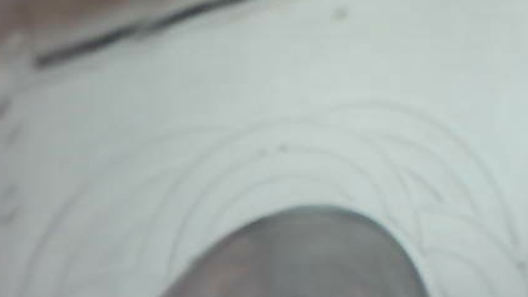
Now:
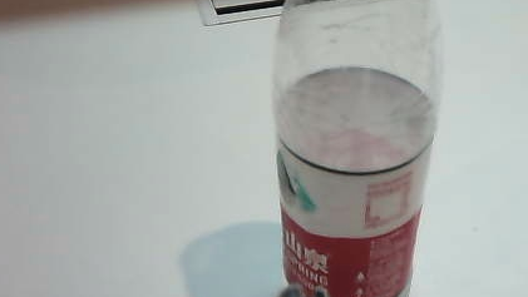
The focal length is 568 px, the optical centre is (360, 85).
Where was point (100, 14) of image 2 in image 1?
out of view
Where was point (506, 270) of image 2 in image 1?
out of view
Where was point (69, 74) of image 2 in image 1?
out of view
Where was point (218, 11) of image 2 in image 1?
[31, 68]
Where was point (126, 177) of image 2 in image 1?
out of view
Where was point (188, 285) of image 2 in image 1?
out of view
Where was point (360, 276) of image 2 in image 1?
out of view
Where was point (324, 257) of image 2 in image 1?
out of view
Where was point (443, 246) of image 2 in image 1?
out of view
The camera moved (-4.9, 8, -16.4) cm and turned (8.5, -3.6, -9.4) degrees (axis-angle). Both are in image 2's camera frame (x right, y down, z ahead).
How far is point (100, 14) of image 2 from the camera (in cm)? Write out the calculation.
In image 1: out of view, so can't triangulate
Depth ≈ 51.7 cm
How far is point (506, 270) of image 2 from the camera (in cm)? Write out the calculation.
In image 1: out of view, so can't triangulate
Depth ≈ 31.8 cm
